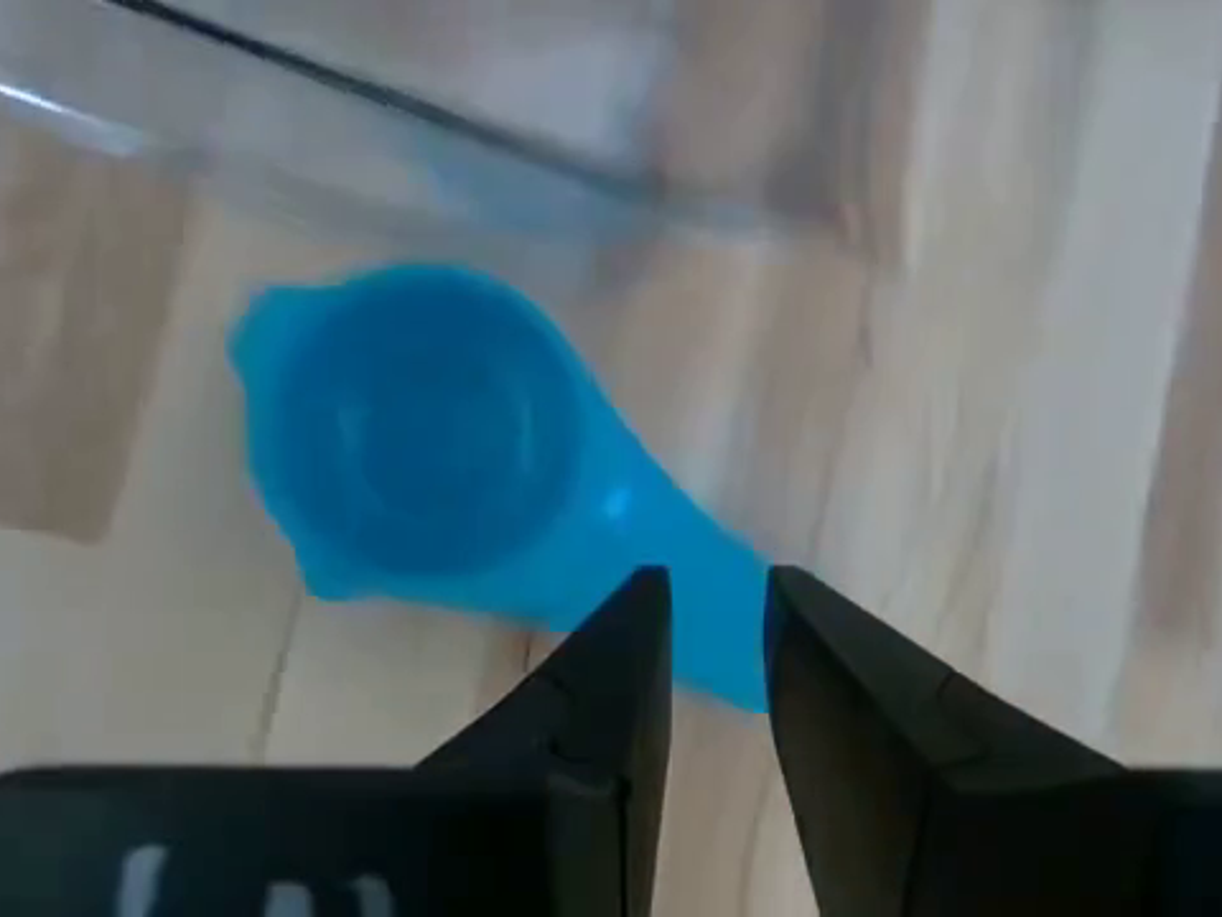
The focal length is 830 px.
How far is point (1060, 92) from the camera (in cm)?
23.9
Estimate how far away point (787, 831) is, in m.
0.213
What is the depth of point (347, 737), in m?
0.192
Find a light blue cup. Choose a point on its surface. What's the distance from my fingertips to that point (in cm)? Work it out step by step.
Where the fingertips would meet: at (723, 604), depth ≈ 10.9 cm
Light blue cup: at (464, 487), depth ≈ 17.9 cm
Forward = object depth - fingertip depth = 17.9 - 10.9 = 7.0 cm
Right of the fingertips ≈ -4.9 cm
Down from the fingertips ≈ -1.3 cm
Total distance = sqrt(forward^2 + right^2 + down^2) = sqrt(7.0^2 + (-4.9)^2 + (-1.3)^2) = 8.6 cm
